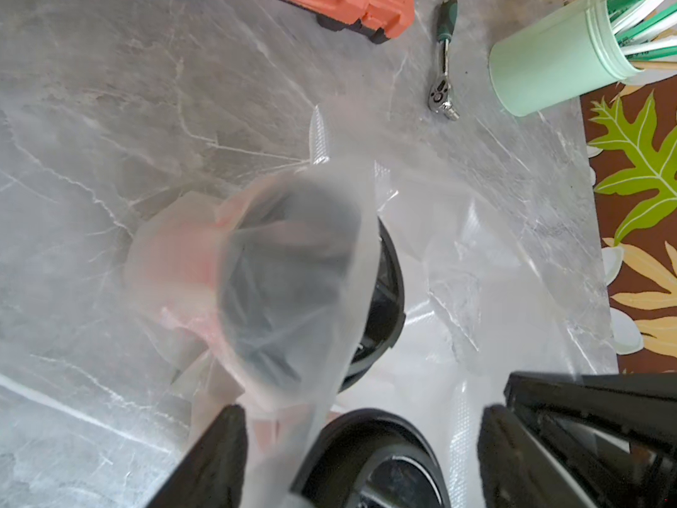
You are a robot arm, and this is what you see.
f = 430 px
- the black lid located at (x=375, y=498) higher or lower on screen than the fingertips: lower
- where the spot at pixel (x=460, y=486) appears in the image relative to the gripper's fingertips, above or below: below
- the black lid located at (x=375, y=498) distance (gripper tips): 101 mm
